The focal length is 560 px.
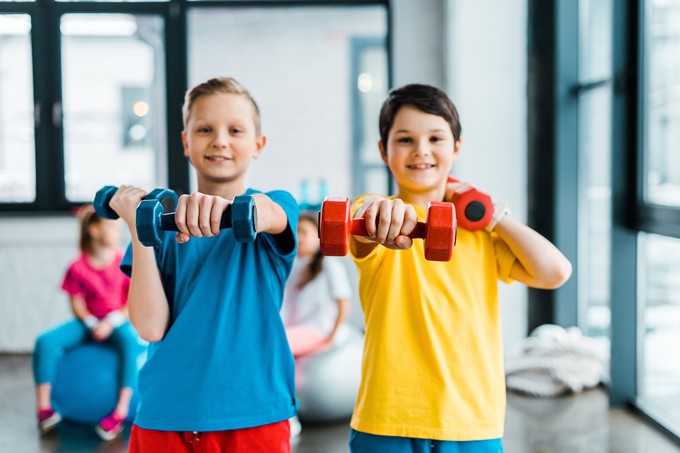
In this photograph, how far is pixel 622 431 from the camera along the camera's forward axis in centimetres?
234

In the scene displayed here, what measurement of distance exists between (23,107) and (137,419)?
3.55 m

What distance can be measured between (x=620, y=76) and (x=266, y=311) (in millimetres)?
2090

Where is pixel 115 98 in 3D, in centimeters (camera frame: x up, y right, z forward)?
(90, -158, 391)

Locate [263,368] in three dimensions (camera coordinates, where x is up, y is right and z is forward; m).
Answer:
(-0.27, -0.14, 1.05)

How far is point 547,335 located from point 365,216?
2.44 metres

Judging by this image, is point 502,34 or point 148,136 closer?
point 502,34

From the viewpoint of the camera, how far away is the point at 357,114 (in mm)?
4035

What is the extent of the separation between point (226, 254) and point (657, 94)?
2.15 m

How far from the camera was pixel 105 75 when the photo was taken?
12.7 ft

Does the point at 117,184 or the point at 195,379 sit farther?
the point at 117,184

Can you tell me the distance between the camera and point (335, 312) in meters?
2.57

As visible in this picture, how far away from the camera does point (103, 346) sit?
2.46 metres

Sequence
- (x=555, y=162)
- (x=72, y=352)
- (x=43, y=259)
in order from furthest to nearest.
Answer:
1. (x=43, y=259)
2. (x=555, y=162)
3. (x=72, y=352)

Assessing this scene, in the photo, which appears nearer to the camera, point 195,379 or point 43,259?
point 195,379

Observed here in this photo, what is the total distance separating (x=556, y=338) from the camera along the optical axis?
113 inches

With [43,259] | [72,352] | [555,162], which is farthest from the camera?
[43,259]

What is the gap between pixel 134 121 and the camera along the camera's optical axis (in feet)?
12.9

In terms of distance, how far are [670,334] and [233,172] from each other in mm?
3053

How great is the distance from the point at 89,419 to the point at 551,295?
243cm

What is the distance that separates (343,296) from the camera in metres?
2.55

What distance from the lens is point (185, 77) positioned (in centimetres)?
380

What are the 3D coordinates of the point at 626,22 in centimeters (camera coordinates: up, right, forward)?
(89, 124, 241)
